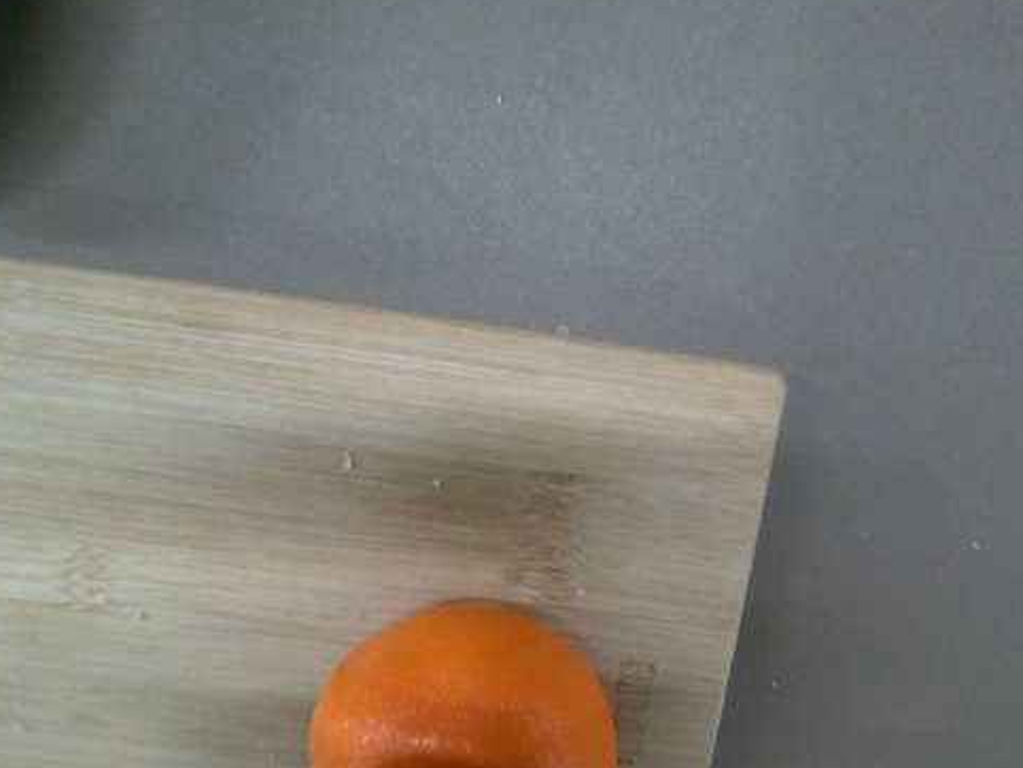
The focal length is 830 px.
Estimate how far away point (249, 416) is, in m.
0.213
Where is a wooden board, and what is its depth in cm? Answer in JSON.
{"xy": [264, 525], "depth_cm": 21.9}
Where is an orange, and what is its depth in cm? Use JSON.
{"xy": [461, 760], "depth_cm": 17.4}
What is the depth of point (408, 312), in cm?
22.2
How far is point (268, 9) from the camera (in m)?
0.207
